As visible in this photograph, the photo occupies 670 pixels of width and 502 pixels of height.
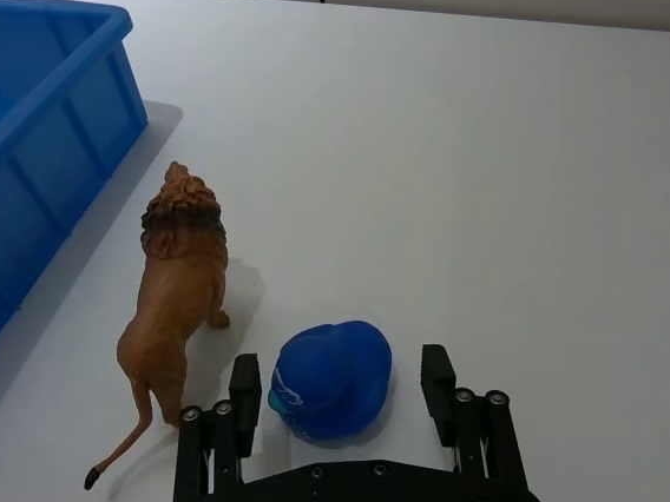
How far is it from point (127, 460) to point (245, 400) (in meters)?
0.07

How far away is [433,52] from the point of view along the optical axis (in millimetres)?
371

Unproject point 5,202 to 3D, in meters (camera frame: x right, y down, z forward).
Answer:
(-0.146, -0.022, 0.201)

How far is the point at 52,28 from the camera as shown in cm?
27.3

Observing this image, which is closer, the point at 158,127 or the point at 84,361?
the point at 84,361

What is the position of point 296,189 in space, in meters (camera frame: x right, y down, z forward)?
(-0.023, -0.037, 0.276)

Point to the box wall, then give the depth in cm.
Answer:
(34,143), 21.1 cm

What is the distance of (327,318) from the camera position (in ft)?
0.73

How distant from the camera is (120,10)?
26.4cm

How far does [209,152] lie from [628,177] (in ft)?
0.86

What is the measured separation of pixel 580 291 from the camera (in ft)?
0.77

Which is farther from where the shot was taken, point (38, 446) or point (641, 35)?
point (641, 35)

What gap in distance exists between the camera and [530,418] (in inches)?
7.65

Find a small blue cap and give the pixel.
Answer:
(332, 378)

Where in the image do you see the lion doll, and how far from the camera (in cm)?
[177, 302], 17.4 cm

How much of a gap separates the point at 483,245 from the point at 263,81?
20.5 centimetres

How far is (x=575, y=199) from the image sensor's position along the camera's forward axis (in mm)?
273

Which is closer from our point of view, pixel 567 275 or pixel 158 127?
pixel 567 275

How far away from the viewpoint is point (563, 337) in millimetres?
218

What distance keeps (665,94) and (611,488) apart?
0.29m
